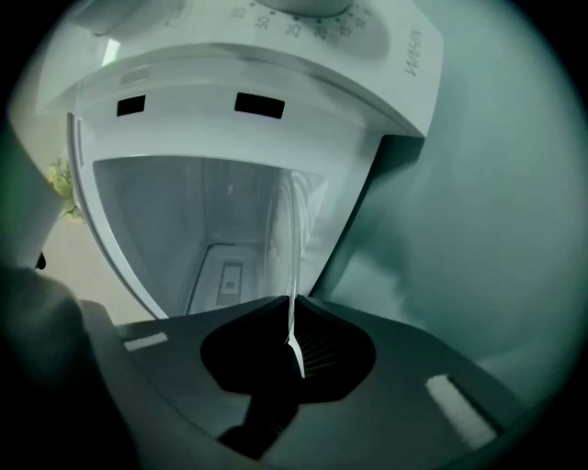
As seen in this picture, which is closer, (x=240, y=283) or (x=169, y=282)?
(x=169, y=282)

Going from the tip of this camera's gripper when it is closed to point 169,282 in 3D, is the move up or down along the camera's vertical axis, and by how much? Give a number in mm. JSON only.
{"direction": "down", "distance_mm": 36}

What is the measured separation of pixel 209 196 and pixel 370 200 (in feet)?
1.193

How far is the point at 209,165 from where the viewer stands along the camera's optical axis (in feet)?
0.916

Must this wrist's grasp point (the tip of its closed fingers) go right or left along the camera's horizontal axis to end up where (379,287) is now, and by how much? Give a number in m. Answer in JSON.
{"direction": "right", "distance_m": 0.074}

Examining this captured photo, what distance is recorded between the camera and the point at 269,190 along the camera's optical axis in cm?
34.4

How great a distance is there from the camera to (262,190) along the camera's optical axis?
0.342 meters

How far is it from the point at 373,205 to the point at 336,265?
0.069m

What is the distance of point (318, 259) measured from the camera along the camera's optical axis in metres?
0.131

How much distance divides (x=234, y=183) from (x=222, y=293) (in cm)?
26.4

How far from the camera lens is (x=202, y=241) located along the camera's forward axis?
0.336m

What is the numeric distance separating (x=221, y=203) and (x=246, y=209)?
0.224 ft

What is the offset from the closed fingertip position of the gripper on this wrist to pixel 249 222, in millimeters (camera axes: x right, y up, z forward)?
(-124, 81, 279)

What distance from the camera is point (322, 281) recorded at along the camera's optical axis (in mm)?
160

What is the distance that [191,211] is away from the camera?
0.276 m

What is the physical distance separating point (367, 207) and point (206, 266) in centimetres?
36.7

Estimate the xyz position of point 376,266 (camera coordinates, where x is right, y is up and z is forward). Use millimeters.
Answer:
(61, -26, 96)

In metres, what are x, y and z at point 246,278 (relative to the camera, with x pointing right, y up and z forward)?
(-0.124, -0.118, 0.334)

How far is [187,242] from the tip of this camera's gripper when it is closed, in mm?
288

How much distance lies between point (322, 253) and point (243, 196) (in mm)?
290

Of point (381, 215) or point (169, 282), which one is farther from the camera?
point (169, 282)

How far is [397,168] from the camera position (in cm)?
7.4

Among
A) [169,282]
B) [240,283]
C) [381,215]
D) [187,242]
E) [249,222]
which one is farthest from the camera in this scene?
[249,222]

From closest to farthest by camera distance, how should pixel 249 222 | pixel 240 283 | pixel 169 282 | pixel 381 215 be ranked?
1. pixel 381 215
2. pixel 169 282
3. pixel 240 283
4. pixel 249 222

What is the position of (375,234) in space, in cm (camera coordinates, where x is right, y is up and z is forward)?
(5.8, -0.2, 9.3)

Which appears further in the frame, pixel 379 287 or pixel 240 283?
pixel 240 283

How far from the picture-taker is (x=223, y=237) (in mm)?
389
